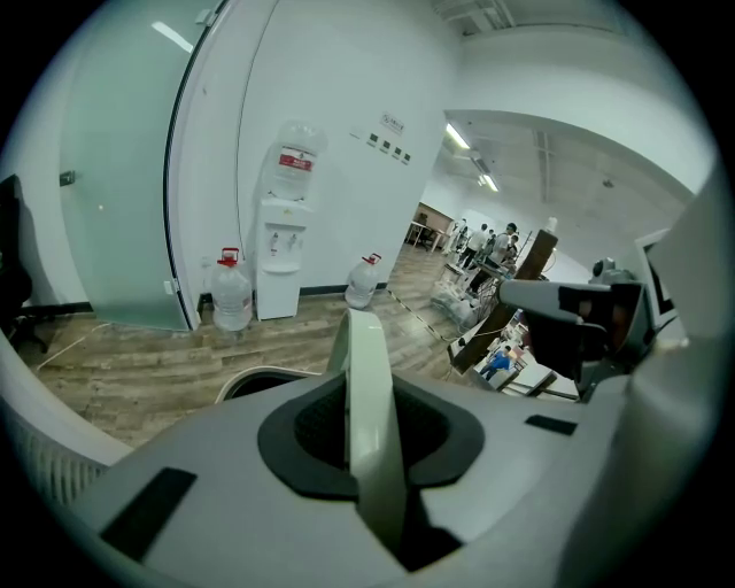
<question>Depth comparison between the point at x=510, y=199 and the point at x=361, y=191: which is farther?</question>
<answer>The point at x=510, y=199.</answer>
<question>So how far away from us is the handle at x=369, y=378 in this picture?</question>
<answer>Approximately 0.09 metres.</answer>
<question>does the point at x=397, y=163 sit further than 2.5 metres away from the lens
Yes or no?</question>
<answer>No.</answer>
<question>Guess how far the point at x=312, y=329 is from the lens.</question>
<answer>Approximately 1.24 metres.</answer>
